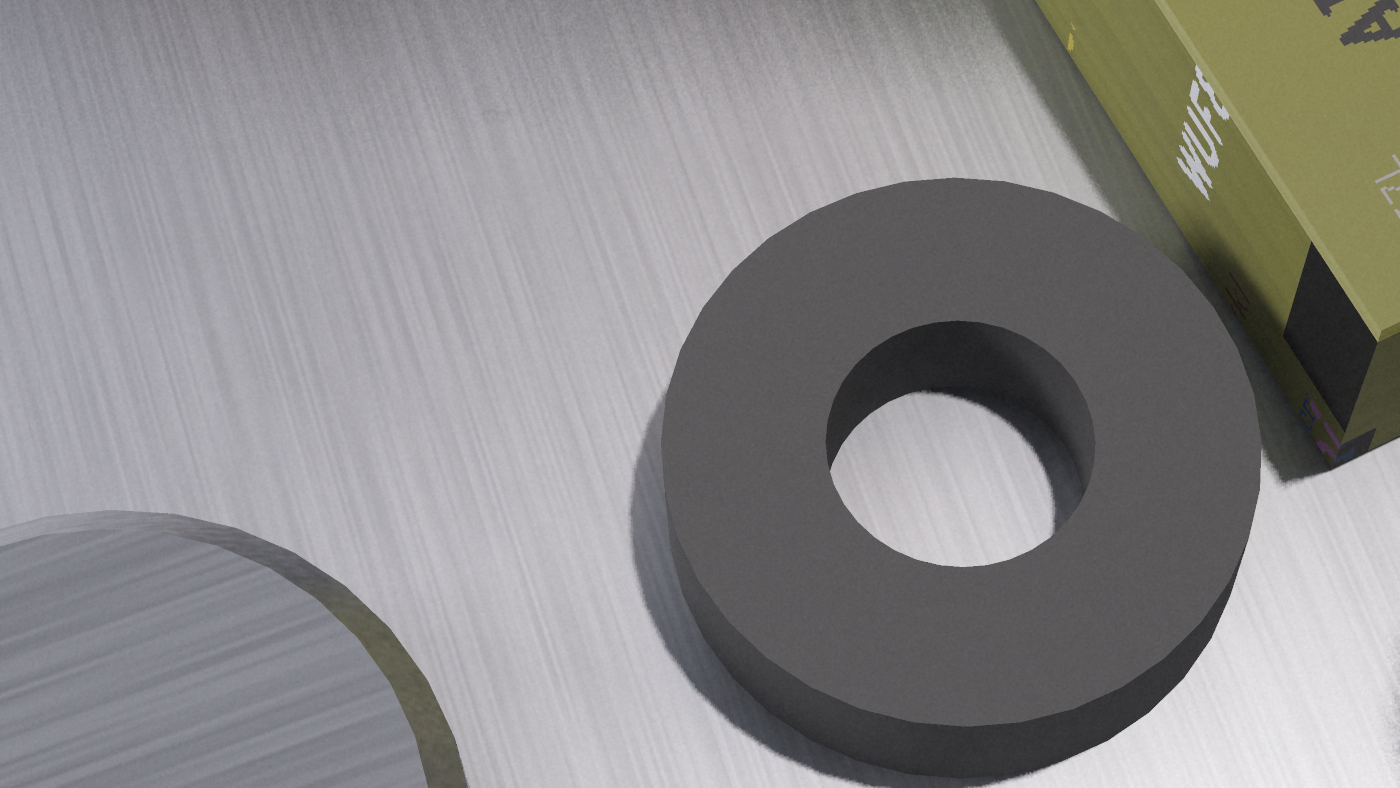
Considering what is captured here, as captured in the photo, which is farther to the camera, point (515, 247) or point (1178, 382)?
point (515, 247)

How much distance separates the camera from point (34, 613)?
0.369 m

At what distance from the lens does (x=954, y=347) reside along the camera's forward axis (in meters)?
0.405

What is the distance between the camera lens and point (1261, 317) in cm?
40.9

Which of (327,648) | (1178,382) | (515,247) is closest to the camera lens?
(327,648)

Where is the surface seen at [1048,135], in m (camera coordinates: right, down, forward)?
(0.045, -0.034, 0.430)

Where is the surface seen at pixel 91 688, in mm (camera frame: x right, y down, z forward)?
(-67, 33, 365)

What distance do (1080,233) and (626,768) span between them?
8.5cm

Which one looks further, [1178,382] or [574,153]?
[574,153]

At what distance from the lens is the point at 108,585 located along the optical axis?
37.0 cm

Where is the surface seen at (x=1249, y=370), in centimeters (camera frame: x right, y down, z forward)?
(6.9, -0.3, 41.5)

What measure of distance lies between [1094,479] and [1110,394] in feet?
0.037

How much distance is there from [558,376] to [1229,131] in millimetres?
90

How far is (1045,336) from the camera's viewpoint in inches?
15.63

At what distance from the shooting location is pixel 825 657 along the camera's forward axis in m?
0.381

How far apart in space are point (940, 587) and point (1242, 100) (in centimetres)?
6.8

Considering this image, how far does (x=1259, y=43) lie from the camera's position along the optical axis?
0.391 m

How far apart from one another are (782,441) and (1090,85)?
7.3cm

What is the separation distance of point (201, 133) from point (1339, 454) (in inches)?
6.02

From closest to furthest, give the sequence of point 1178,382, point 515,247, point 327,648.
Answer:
point 327,648 < point 1178,382 < point 515,247

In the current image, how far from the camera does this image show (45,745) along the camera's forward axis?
0.362 meters

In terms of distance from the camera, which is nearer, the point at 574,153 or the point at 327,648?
the point at 327,648

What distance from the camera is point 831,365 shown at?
39.6cm
